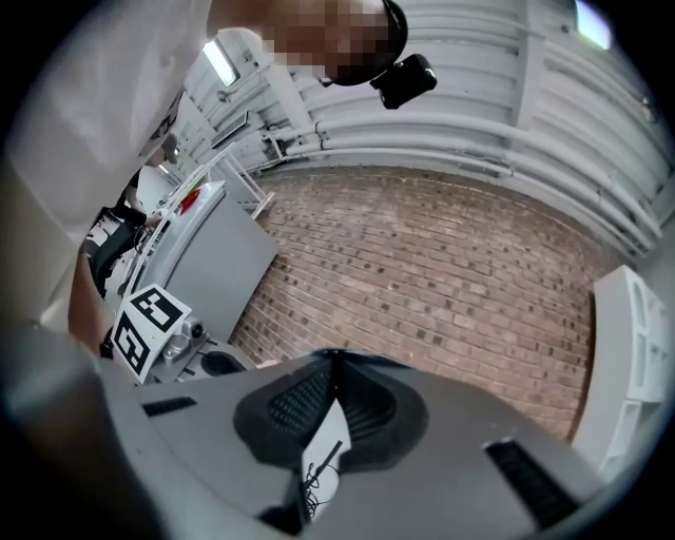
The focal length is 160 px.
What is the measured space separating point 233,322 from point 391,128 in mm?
1864

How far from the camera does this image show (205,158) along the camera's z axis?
281.8 centimetres

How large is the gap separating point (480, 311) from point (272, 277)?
4.050 ft

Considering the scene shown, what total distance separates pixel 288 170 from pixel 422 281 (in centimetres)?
202.7

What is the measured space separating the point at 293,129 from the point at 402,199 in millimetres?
1431

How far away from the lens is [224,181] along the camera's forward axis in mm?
609

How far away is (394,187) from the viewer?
1.107 meters

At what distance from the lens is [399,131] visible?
101.9 centimetres

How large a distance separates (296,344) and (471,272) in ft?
3.298

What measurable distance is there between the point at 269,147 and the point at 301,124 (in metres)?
0.611

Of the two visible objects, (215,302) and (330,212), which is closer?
(215,302)

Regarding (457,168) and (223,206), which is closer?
(223,206)

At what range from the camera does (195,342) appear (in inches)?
5.95

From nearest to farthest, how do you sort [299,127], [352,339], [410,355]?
[410,355] < [352,339] < [299,127]

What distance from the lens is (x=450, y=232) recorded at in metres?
0.815

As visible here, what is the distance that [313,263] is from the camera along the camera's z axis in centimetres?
101.2

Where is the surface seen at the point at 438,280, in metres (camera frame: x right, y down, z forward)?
(0.511, 0.052, 0.731)

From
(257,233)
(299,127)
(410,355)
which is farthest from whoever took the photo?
(299,127)

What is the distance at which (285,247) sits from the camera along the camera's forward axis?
1.168 m

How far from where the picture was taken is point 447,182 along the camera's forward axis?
987 millimetres

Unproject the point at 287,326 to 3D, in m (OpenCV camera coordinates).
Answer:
(-0.288, 0.329, 0.876)

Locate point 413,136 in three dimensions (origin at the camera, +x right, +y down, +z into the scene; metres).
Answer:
(0.563, -0.977, 0.905)

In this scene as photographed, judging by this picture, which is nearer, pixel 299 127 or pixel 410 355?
pixel 410 355
